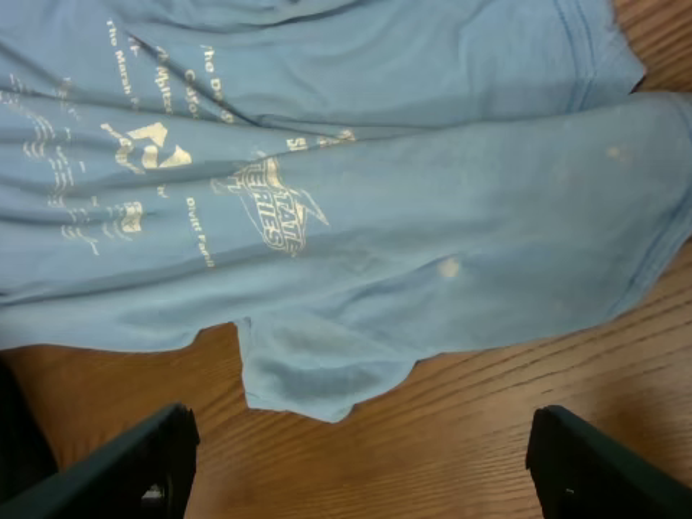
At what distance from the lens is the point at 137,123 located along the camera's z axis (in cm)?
35.6

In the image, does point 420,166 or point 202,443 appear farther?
point 202,443

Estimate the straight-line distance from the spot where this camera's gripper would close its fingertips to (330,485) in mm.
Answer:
339

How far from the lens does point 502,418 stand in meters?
0.31

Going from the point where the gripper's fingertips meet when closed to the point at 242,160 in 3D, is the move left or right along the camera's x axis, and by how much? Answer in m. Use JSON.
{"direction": "left", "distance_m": 0.075}

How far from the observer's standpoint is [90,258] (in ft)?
1.40

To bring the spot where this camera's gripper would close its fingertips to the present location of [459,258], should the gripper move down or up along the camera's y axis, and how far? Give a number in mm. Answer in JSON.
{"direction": "up", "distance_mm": 35}

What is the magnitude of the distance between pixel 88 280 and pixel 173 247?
117mm

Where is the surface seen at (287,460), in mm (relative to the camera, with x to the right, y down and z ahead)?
(-50, 174, 407)

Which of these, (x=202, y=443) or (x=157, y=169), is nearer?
(x=157, y=169)

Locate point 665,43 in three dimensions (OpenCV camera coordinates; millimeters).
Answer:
(151, -102, 214)

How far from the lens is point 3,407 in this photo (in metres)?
0.55

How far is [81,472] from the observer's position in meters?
0.07

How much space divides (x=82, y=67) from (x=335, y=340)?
0.28m

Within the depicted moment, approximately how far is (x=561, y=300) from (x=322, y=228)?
15.8 cm

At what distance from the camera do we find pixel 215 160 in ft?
1.11

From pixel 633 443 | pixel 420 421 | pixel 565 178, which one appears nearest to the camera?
pixel 565 178

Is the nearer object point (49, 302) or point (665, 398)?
point (665, 398)

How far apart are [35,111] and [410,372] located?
0.37m

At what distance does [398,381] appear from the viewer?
0.33m

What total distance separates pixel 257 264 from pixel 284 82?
0.428 feet

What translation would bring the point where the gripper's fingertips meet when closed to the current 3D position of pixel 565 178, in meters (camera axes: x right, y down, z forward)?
(0.116, -0.079, 0.154)

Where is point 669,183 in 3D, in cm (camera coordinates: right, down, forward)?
(16.4, -3.8, 23.0)

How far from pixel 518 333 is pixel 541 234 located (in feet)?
0.21

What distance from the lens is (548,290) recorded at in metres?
0.27

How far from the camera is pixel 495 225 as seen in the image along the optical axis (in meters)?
0.27

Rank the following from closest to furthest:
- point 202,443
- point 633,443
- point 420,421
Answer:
point 633,443, point 420,421, point 202,443
